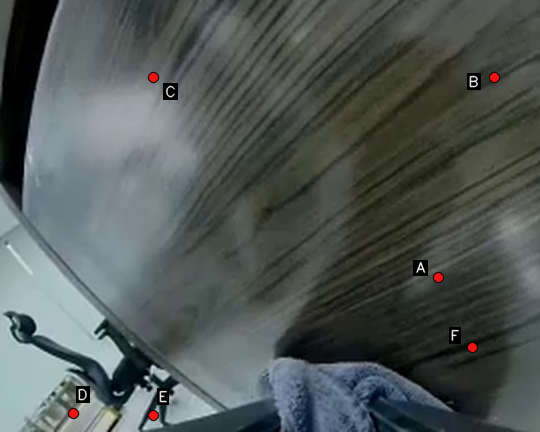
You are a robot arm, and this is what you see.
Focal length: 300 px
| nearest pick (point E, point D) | point E |
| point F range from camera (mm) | 83 |
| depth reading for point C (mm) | 92 |
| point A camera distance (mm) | 78 |
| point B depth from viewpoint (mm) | 51 |
